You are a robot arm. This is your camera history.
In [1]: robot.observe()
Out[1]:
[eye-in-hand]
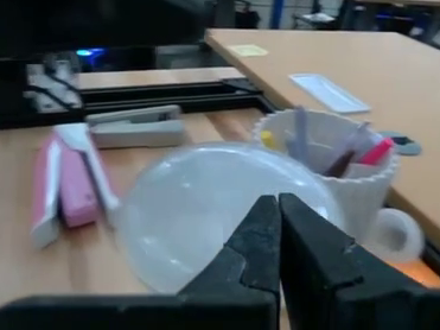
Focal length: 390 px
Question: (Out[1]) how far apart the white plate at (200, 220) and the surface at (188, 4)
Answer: roughly 82 mm

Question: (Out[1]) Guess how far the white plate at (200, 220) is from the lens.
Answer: roughly 156 mm

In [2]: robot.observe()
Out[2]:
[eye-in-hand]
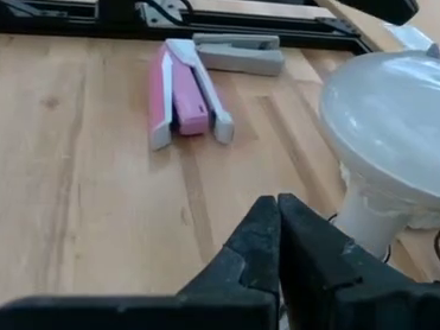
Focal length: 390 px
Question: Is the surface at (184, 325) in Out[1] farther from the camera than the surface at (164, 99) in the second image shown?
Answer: no

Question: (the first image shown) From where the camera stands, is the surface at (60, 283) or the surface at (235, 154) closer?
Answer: the surface at (235, 154)

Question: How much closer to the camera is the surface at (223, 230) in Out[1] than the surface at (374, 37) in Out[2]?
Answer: 532 mm

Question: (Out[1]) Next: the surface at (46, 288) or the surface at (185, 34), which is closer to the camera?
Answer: the surface at (185, 34)

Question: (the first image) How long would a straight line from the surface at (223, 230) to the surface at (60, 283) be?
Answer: roughly 229 mm

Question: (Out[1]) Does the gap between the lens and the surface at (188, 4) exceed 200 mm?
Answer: no

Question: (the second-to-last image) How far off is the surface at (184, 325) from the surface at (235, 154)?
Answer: roughly 141 mm

